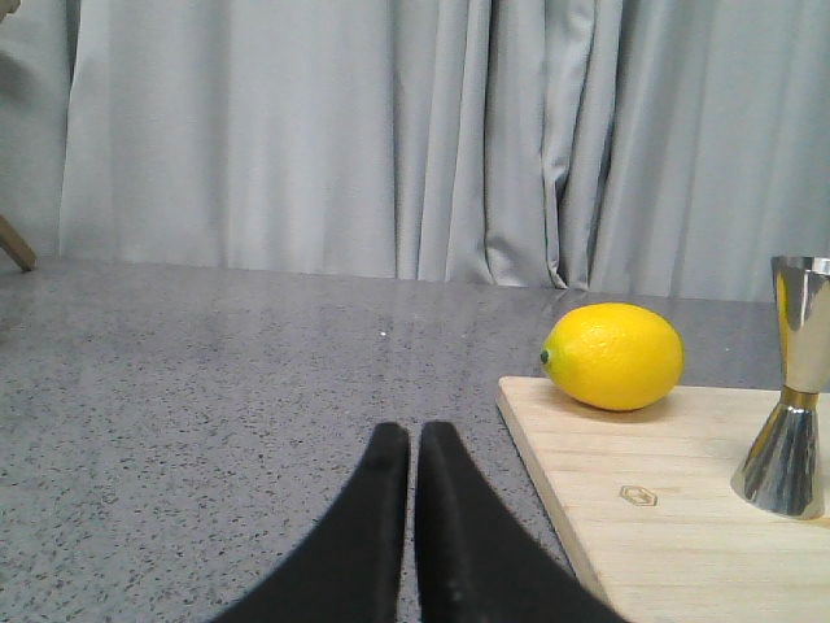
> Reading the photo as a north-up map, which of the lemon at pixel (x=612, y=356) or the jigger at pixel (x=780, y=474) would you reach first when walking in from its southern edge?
The jigger
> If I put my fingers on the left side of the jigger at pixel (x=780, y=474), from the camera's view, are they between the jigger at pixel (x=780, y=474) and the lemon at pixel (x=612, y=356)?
Yes
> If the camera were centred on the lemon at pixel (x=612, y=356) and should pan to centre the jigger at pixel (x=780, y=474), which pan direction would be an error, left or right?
Left
